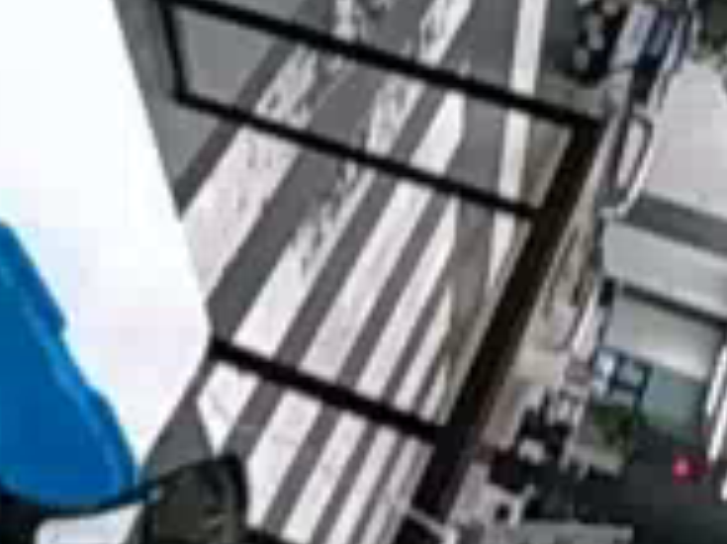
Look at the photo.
- Can you tell how far the surface at (680,229) is from the camera? Report lengths in metres.
= 10.09
- what is distance of the surface at (689,318) to the camera
Report lengths in metres.
= 10.34
- Camera-to-surface at (373,32) range? Report lengths in metres.
= 3.59
- camera to the surface at (76,437) distance pls
Report lengths in metres.
= 0.67
- How much distance separates the camera from the surface at (724,46)? Report lengths in metres.
= 9.39
- Which is nearer to the camera, would you say: the surface at (333,27) or the surface at (447,328)?
= surface at (333,27)
- Distance, the surface at (724,46) to the surface at (447,328)? Report lengths in metres.
= 4.42
